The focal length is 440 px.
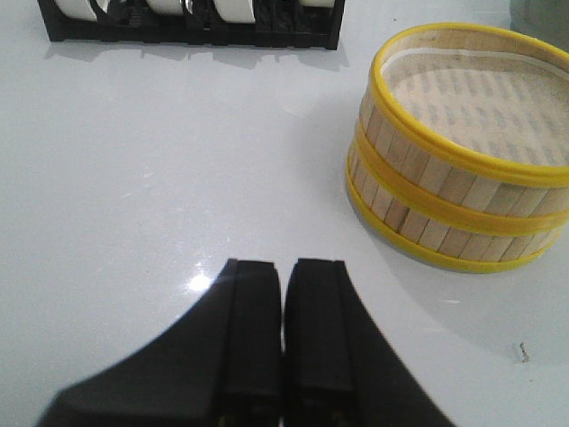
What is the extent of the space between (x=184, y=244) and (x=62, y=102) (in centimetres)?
25.8

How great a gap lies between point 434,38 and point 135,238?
1.146 ft

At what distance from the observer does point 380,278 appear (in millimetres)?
393

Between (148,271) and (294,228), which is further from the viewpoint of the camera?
(294,228)

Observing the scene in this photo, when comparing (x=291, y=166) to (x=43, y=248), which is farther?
(x=291, y=166)

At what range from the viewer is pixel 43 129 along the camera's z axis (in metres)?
0.482

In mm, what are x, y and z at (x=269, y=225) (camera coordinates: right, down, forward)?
(-14, 12, 422)

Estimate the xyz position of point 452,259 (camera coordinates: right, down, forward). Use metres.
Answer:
(0.149, 0.041, 0.395)

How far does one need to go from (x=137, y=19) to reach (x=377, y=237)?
1.510 ft

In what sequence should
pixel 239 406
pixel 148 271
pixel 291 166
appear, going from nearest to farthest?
1. pixel 239 406
2. pixel 148 271
3. pixel 291 166

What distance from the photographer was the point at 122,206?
422mm

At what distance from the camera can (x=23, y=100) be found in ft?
1.677

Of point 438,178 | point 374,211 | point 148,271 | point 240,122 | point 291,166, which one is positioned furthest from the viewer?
point 240,122

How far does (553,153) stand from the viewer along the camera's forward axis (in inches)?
14.75

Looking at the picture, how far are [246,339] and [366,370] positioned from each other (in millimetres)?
23

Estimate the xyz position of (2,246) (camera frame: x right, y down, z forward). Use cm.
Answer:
(-24.1, 2.8, 38.2)

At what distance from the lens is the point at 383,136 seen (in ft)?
1.217

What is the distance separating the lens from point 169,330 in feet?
0.271

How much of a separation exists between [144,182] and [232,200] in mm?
91

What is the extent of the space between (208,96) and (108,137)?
13.3 cm

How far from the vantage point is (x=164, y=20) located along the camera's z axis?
0.607 meters

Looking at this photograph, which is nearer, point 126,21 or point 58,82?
point 58,82

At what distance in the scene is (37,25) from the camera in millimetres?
621
